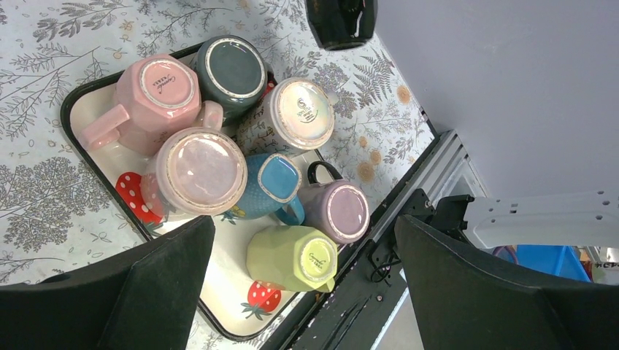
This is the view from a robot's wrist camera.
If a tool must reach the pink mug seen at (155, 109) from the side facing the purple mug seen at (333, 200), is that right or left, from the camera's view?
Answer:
right
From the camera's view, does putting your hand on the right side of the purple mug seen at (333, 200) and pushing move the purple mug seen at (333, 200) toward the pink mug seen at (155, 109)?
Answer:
yes
